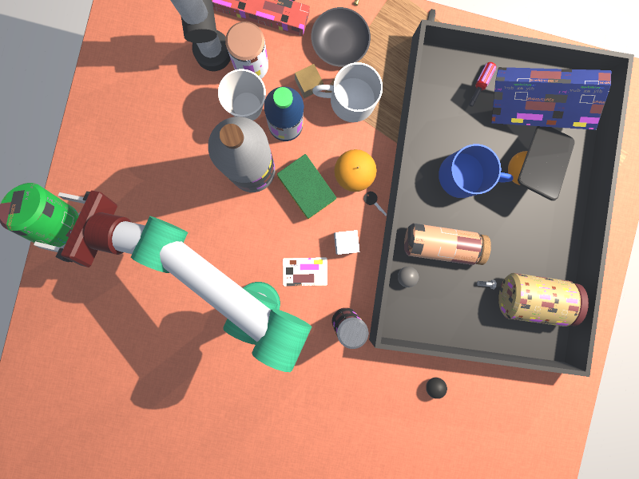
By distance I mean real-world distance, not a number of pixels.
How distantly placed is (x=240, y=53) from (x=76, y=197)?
0.369 metres

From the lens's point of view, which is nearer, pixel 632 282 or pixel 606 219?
pixel 606 219

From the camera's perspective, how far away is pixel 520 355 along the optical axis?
0.976 meters

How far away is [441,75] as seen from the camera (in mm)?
971

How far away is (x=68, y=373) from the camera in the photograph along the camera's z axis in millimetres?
940

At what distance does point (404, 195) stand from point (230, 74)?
39.4 cm

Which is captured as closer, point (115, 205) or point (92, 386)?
point (115, 205)

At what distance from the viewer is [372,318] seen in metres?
0.960

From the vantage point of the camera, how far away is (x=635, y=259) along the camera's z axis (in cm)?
168.5

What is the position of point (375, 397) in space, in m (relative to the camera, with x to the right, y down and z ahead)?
(0.110, 0.308, 0.966)

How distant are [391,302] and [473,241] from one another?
0.193 metres

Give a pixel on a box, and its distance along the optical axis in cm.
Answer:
[550, 96], 86.9 cm

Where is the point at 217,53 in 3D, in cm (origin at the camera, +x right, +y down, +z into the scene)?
(-18.8, -34.3, 91.6)

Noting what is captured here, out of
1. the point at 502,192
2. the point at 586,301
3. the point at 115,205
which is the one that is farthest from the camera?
the point at 502,192

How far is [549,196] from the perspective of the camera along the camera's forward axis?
0.874 metres

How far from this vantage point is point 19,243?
159.2 cm

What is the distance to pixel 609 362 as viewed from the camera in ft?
5.508

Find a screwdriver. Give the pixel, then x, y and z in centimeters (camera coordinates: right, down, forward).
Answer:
[483,81], at (31.6, -30.5, 95.3)

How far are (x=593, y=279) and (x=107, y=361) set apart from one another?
0.929 metres

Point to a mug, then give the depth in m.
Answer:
(353, 92), 0.962 m

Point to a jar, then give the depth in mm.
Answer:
[446,244], 907 mm
